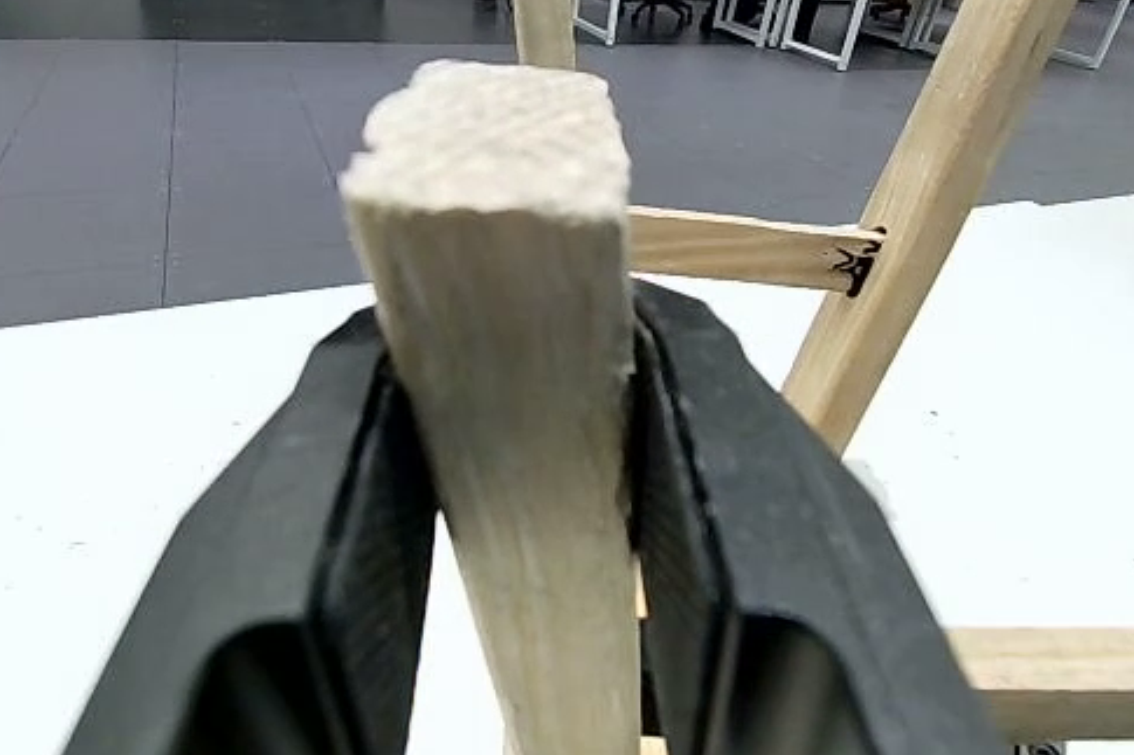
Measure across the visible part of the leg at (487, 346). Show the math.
Physical span ≈ 8.4 cm
Edge pixels: (483, 63), (493, 687)
Apparent span = √((493 − 483)² + (687 − 63)²) = 624 px
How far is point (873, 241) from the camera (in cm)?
18.4
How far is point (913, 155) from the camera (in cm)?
17.9
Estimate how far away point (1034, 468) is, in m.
0.377
